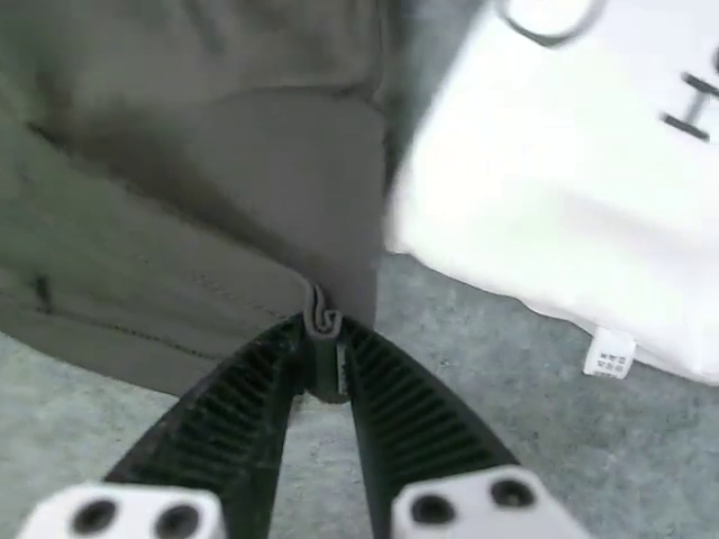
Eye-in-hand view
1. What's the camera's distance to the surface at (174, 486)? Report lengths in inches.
3.1 inches.
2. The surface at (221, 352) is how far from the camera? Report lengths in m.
0.183 meters.
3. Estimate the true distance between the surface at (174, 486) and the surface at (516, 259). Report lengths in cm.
12.2 centimeters.
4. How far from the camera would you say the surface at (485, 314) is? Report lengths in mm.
196 millimeters.
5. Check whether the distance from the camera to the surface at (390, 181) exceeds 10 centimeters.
Yes.
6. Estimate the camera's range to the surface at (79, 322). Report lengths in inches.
7.1 inches.
